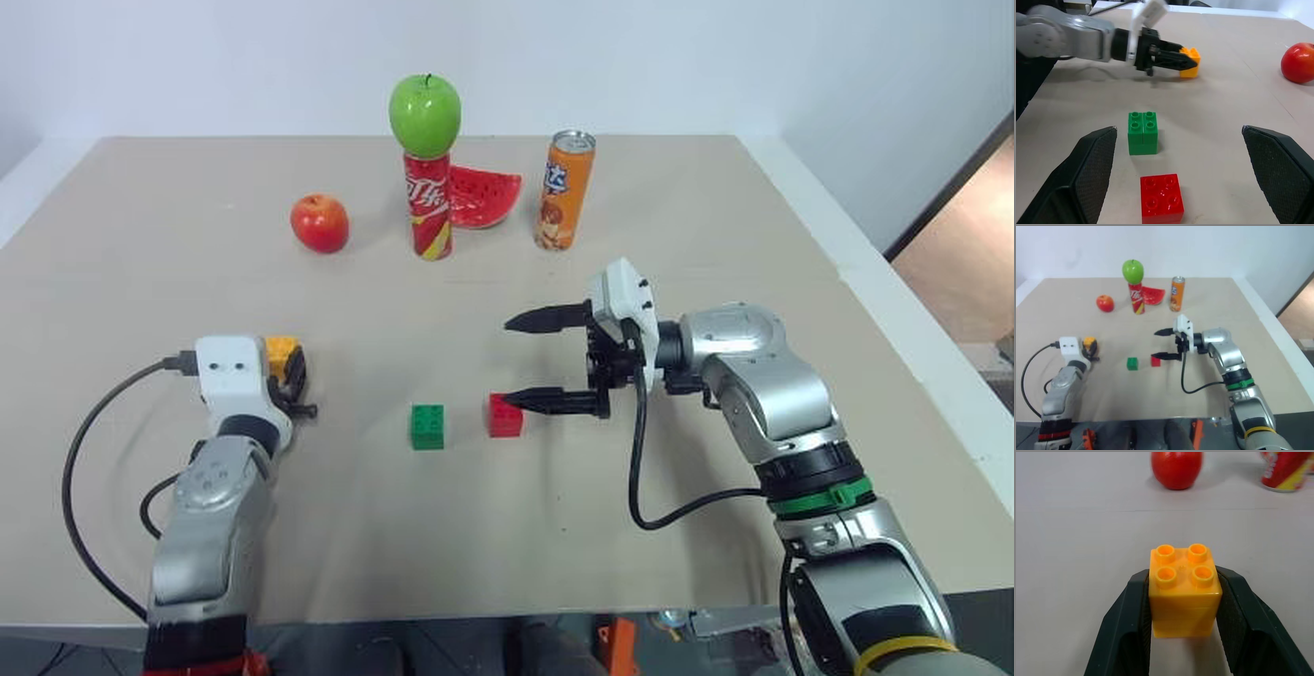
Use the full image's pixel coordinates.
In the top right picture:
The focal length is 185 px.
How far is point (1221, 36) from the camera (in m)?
0.542
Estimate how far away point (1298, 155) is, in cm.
6.7
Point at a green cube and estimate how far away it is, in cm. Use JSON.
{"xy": [1140, 132], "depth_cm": 19.8}
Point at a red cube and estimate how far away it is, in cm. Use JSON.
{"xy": [1161, 197], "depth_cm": 15.4}
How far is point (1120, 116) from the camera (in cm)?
26.2
